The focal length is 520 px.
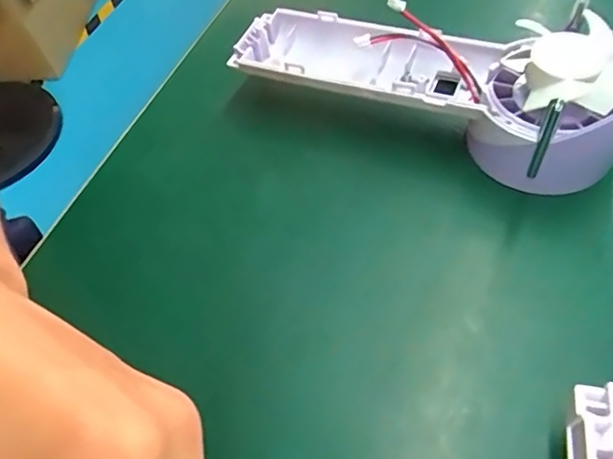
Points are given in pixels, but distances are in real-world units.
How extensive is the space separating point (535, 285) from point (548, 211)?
0.033 metres

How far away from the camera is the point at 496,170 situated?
0.218 meters

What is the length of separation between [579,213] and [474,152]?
1.98 inches

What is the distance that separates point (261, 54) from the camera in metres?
0.247

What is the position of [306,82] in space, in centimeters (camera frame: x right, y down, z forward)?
(0.0, -6.6, 23.4)

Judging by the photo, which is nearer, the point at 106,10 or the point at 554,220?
the point at 554,220

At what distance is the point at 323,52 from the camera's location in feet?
0.842

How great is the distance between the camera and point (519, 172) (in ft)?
0.695

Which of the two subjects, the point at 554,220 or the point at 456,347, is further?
the point at 554,220

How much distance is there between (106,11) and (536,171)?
167.4 centimetres

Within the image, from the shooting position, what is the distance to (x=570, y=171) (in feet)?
0.675

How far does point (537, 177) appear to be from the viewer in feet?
0.686

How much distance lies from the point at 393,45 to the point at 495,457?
0.177 m

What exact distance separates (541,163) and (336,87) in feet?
0.301

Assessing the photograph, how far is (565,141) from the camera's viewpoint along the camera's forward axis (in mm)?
190

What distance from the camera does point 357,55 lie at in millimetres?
237

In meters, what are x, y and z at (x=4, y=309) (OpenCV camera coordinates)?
(-0.085, 0.022, 0.151)

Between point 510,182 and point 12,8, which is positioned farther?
point 12,8

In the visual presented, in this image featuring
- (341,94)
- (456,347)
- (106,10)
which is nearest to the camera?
(456,347)

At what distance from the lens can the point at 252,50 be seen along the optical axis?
0.244 metres

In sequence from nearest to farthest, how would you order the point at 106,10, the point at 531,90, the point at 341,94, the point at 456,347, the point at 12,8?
the point at 456,347
the point at 531,90
the point at 341,94
the point at 12,8
the point at 106,10

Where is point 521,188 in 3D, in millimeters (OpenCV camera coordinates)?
(92, -17, 219)
